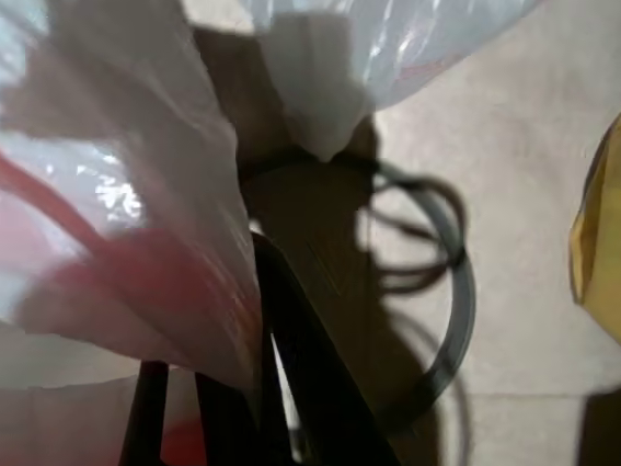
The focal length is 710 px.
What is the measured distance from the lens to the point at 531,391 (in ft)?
2.052

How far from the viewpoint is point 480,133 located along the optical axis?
0.589 m

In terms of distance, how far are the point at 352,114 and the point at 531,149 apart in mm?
159

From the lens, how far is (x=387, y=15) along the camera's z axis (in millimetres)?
493

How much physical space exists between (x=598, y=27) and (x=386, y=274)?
23.8 centimetres

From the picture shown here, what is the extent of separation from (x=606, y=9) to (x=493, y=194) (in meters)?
0.153

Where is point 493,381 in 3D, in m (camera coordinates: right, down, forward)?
(0.147, 0.124, 0.622)

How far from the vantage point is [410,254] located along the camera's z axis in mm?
602

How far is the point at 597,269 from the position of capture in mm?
573

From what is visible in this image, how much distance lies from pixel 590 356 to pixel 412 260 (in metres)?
0.165

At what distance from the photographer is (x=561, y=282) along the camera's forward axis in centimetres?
61.3

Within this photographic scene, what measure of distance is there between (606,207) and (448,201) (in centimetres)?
10.8

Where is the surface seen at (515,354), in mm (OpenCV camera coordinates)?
(163, 101, 620)

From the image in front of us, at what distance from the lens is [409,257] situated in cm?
60.2

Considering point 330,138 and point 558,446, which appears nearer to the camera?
point 330,138

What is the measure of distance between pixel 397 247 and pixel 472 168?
0.083 m

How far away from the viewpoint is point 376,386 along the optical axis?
61.8 centimetres

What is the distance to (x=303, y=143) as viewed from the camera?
0.547m

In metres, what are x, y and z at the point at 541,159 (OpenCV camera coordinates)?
(0.172, -0.055, 0.596)
